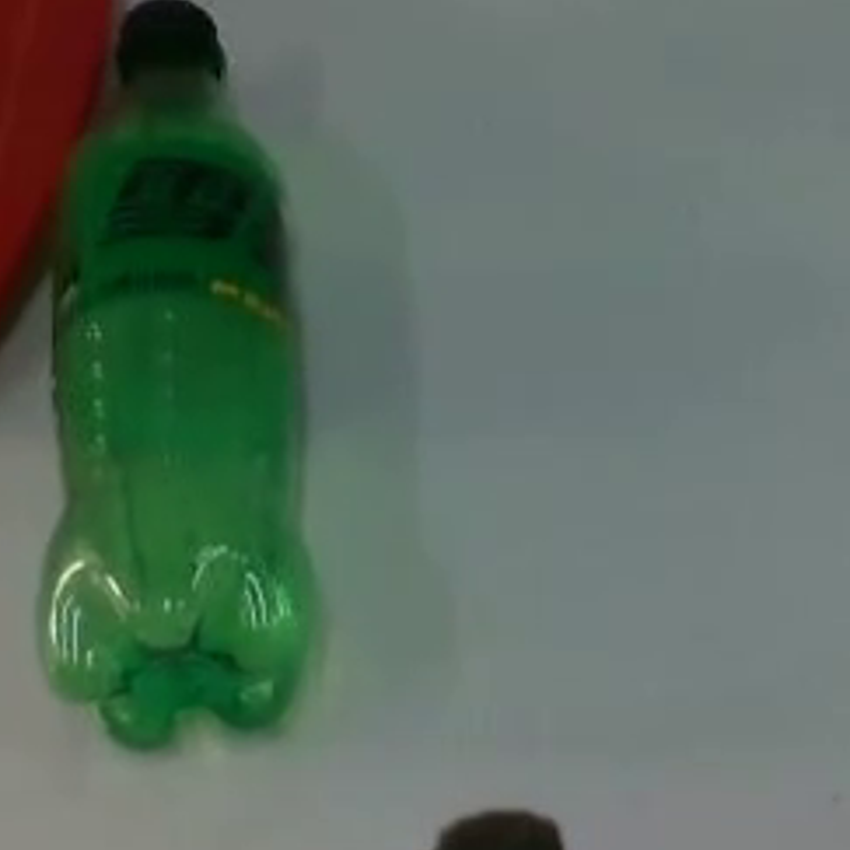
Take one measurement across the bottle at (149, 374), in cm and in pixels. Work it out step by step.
Physical span ≈ 5.7 cm
Endpoints: (54, 374), (295, 374)
Span in the image = 295 − 54 = 241 px
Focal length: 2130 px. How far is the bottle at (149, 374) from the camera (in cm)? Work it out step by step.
Depth = focal length × physical span / span in the image = 2130 × 5.7 / 241 = 50.4 cm
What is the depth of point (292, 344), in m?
0.54
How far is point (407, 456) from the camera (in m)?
0.56
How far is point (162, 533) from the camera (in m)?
0.48
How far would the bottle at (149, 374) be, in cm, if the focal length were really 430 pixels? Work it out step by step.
Depth = focal length × physical span / span in the image = 430 × 5.7 / 241 = 10.2 cm
